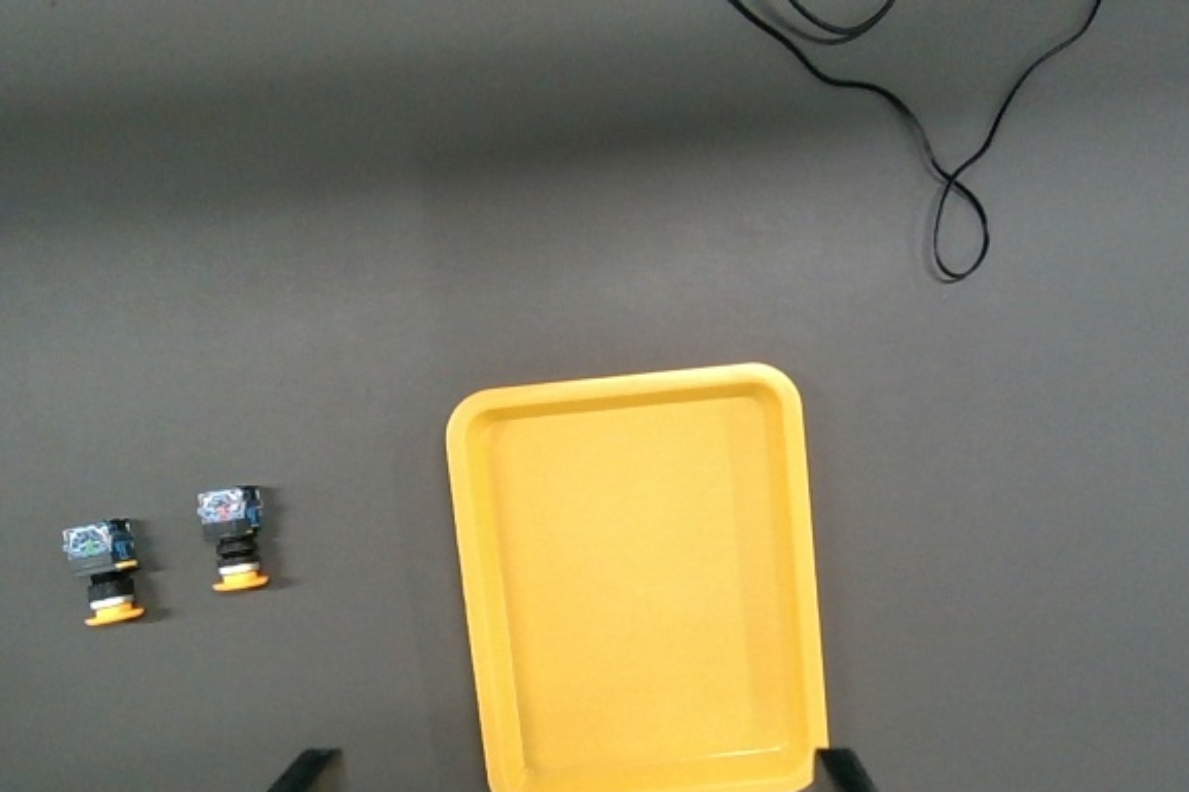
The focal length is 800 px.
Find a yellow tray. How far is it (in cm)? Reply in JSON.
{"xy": [642, 587], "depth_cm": 63.1}
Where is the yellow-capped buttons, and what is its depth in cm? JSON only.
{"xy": [101, 570], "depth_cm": 60.7}
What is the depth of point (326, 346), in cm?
61.7
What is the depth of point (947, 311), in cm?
61.5
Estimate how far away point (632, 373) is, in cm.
61.9
